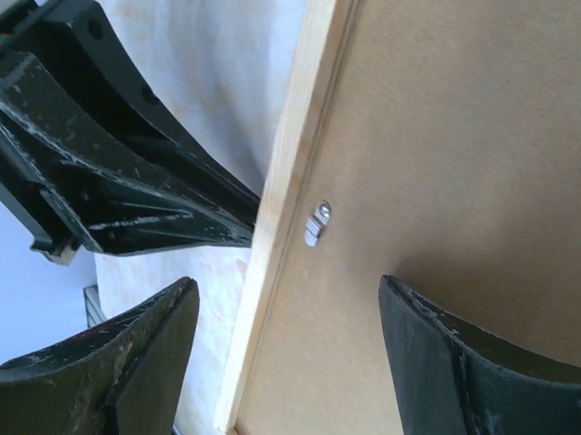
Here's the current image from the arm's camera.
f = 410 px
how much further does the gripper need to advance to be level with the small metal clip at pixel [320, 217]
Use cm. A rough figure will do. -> The small metal clip at pixel [320, 217] is 3 centimetres ahead.
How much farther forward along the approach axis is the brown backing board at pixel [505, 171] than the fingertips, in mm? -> 7 millimetres in the pointing direction.
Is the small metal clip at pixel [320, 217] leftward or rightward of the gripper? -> That's right.
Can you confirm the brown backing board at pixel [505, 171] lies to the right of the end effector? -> yes
